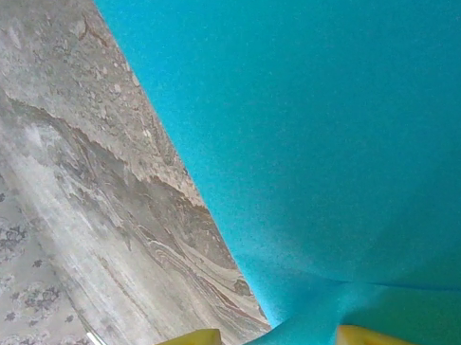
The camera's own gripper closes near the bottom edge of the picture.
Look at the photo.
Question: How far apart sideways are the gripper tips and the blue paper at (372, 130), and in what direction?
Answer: Right by 1.5 cm

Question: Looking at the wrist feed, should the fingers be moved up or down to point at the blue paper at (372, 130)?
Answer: Up

